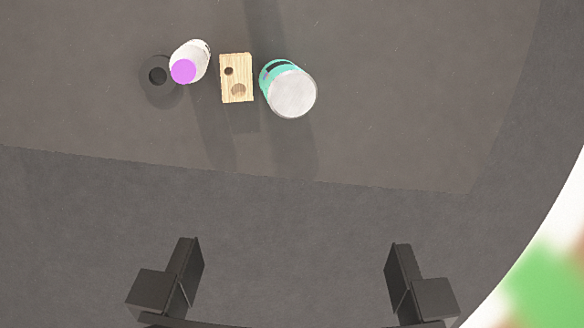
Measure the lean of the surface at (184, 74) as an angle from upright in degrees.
90 degrees
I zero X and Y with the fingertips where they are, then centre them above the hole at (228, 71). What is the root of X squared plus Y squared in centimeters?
3 centimeters
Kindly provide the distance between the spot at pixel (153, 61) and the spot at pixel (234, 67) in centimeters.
14 centimeters
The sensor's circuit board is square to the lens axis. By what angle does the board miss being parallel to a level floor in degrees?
32 degrees
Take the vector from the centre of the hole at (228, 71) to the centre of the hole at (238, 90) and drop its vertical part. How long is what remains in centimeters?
4 centimeters
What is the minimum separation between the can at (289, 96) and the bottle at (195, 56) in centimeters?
9 centimeters
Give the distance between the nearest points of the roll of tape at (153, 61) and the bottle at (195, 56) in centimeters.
1 centimeter
